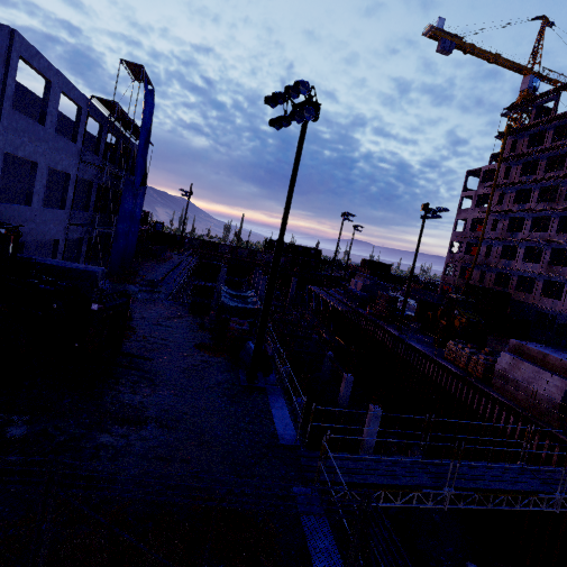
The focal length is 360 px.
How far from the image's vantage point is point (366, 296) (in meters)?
39.9

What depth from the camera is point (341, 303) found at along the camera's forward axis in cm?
4211

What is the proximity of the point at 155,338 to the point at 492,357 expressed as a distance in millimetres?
20501

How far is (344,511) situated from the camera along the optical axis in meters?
17.6

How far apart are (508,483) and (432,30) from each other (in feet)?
239

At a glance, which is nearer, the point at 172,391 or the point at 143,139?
the point at 172,391

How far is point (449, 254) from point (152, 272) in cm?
4953

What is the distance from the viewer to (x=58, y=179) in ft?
98.1

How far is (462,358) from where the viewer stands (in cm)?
2296

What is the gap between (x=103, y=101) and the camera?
2298 cm

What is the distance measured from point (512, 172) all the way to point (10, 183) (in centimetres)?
5838

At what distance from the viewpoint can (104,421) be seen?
33.8 ft

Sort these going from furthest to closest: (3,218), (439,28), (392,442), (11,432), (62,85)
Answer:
(439,28), (392,442), (62,85), (3,218), (11,432)

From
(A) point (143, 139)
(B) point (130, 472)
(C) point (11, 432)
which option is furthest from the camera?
(A) point (143, 139)

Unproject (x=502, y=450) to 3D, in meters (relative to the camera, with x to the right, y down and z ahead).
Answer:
(11.08, 8.43, 17.95)

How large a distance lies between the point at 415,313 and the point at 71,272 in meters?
28.9

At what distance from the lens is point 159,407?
11637 millimetres

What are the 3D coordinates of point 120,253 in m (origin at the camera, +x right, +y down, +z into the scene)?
(-13.29, -2.55, 30.32)

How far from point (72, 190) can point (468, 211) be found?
57192mm

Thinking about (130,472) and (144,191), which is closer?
(130,472)

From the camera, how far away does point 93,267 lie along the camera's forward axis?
57.6 feet

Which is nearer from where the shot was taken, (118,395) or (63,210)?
(118,395)

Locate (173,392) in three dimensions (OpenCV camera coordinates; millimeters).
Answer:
(-3714, 3679, 12739)
